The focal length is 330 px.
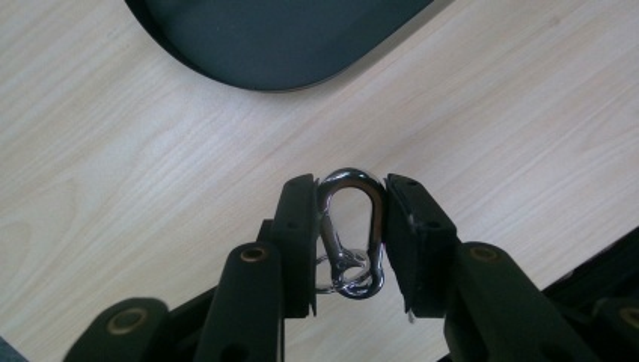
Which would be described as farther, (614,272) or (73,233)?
(614,272)

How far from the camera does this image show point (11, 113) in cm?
18.9

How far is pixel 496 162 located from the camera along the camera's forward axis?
0.21m

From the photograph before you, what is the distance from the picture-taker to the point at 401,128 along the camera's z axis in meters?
0.20

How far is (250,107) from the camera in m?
0.20

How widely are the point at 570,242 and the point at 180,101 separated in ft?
0.89

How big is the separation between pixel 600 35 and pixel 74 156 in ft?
1.07

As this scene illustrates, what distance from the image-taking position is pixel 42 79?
0.612 feet

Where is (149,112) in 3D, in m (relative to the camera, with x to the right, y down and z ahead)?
(-0.101, -0.041, 0.193)

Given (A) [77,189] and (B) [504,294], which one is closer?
(B) [504,294]

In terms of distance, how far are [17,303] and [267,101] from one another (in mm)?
211

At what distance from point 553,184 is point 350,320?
6.47 inches

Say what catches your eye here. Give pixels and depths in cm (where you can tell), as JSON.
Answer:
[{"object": "small ring", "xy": [345, 273]}, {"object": "steel carabiner", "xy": [350, 230], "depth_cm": 21.4}]

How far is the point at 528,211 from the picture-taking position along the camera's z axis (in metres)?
0.22

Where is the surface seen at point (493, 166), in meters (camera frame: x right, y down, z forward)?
(0.112, -0.009, 0.210)

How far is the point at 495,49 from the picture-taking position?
0.642 feet

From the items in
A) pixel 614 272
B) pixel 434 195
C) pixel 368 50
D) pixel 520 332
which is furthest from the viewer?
pixel 614 272

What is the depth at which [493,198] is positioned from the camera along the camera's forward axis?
0.704 feet
